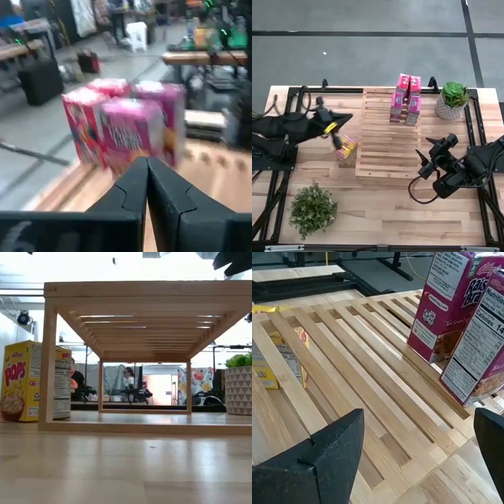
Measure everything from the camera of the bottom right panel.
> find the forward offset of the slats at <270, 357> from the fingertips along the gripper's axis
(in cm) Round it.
Around 12 cm forward.
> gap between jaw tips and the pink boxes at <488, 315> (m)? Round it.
It's 0.11 m.
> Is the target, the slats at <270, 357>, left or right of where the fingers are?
Hmm, left.
